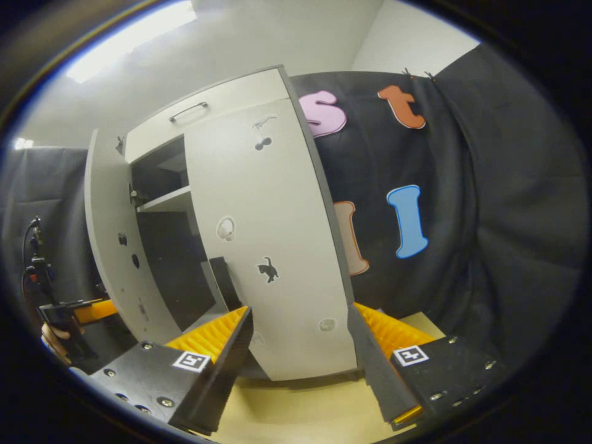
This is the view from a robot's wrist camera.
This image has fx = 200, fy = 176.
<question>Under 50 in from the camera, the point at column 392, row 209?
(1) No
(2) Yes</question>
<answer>(2)</answer>
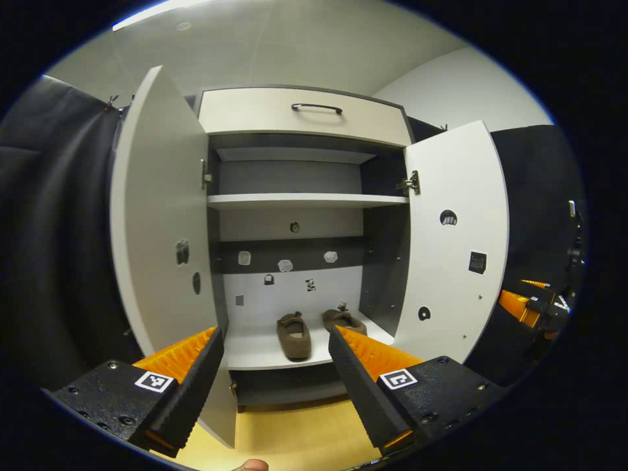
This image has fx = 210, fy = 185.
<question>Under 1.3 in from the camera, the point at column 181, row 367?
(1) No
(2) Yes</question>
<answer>(1)</answer>
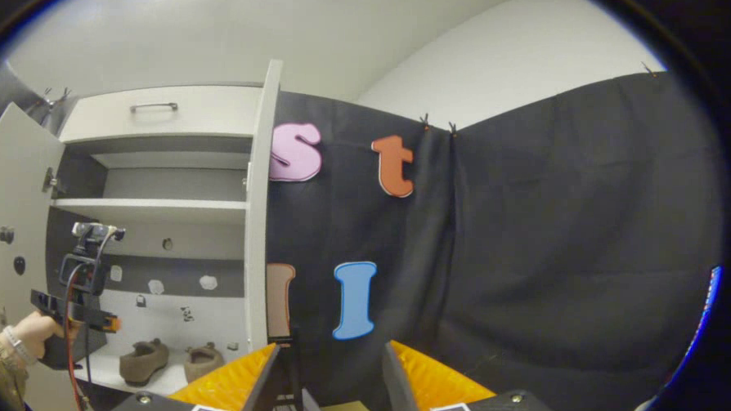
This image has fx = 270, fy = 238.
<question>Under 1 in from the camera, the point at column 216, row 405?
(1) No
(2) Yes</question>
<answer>(1)</answer>
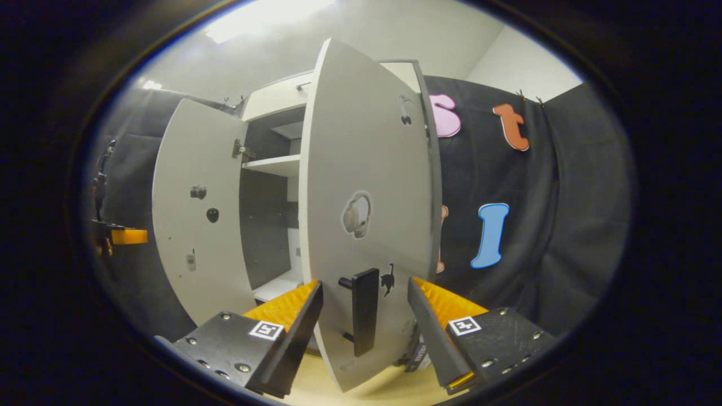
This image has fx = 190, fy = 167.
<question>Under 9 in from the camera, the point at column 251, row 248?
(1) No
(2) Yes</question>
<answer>(1)</answer>
